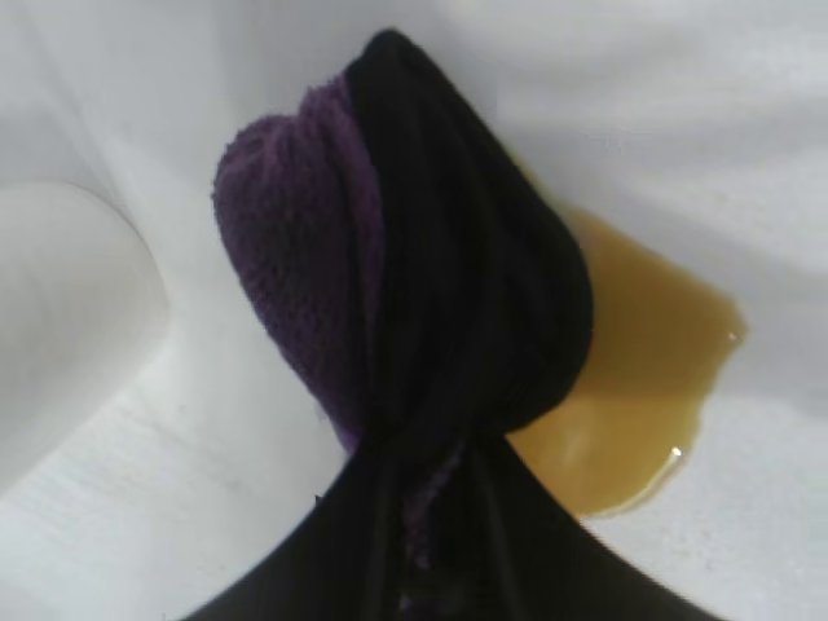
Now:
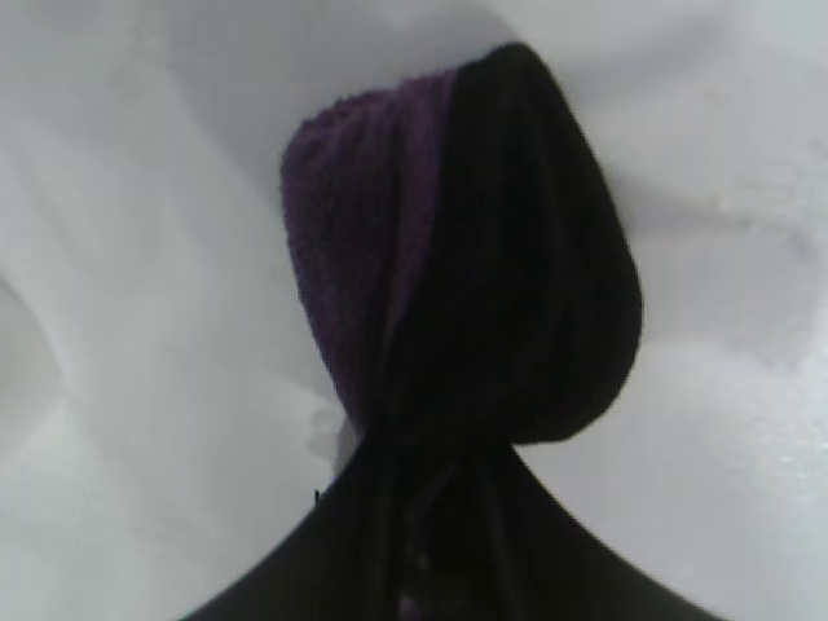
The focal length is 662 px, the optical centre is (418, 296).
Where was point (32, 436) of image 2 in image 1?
[139, 382]
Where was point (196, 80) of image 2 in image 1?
out of view
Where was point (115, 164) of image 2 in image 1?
[236, 82]
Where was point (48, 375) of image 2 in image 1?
[158, 314]
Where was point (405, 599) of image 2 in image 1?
on the gripper
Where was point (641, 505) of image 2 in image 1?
[818, 478]
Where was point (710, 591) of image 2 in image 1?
out of view
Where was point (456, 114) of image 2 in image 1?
moved
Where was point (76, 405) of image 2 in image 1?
[184, 349]
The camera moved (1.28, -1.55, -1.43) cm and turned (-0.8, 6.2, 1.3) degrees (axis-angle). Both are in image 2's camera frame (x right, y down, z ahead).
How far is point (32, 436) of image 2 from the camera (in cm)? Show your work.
Same point in image 1: (139, 382)
Lens distortion: small
Corrected for the turn = (139, 382) rotated by (0.8, -6.2, -1.3) degrees = (53, 384)
Parallax in y = 384 − 436 = -52 px
Pixels from centre = 384 − 296 = 88 px
Depth = (focal length × move down − pixels from centre × move ahead) ÷ parallax = (662 × (-1.55) − 88 × (-1.43)) ÷ (-52) = (-1026.1 − (-125.84)) ÷ (-52) = -900.26 ÷ (-52) = 17.3 cm
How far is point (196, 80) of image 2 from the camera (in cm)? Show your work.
Same point in image 1: out of view, so can't triangulate
Depth ≈ 13.2 cm
